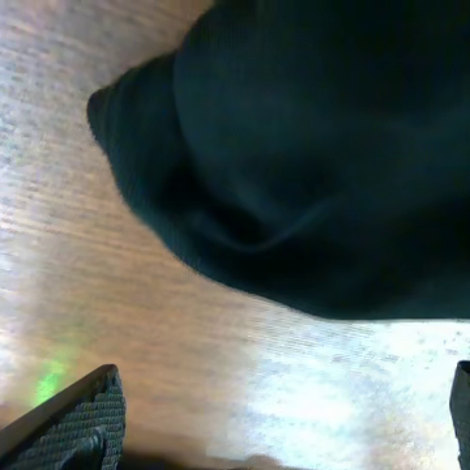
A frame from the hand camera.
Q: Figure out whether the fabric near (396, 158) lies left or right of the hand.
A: right
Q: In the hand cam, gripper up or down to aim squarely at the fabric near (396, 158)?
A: up
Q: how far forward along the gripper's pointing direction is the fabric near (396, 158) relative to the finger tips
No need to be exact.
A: 2 cm
